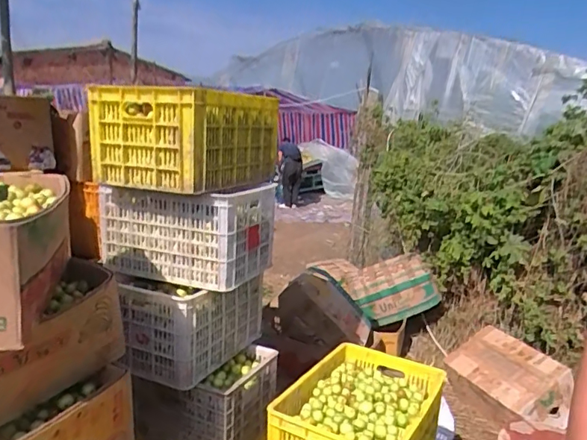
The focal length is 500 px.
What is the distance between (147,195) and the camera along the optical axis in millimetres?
1494

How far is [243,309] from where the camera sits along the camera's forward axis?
1.697 meters

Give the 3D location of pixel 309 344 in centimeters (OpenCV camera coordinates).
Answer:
(8.8, 67.8, 273.6)

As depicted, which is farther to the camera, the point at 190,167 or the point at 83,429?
the point at 190,167

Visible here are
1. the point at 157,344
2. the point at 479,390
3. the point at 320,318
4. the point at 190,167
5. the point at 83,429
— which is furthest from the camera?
the point at 320,318

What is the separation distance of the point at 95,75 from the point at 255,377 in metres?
1.047

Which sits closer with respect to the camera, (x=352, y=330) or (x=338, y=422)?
(x=338, y=422)

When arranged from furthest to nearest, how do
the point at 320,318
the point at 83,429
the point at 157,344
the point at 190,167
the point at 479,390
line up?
the point at 320,318, the point at 479,390, the point at 157,344, the point at 190,167, the point at 83,429

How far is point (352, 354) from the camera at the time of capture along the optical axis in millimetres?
1805

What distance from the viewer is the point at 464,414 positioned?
8.537 feet

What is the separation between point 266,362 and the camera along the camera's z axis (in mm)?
1682

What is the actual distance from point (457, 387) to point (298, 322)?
89.5 cm

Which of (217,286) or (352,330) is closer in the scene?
(217,286)

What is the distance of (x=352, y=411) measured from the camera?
1509mm

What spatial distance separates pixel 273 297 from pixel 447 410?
108.7 cm

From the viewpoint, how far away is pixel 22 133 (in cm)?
150.2

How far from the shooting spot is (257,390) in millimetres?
1641

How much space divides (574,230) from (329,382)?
154.4 cm

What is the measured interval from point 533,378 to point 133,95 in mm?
2166

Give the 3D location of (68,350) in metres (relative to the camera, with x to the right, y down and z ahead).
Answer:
(-0.471, 0.274, 1.048)

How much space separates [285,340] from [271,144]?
1491 millimetres

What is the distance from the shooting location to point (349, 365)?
1758mm

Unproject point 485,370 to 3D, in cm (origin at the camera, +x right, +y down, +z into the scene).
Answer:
(94.7, 74.1, 246.9)
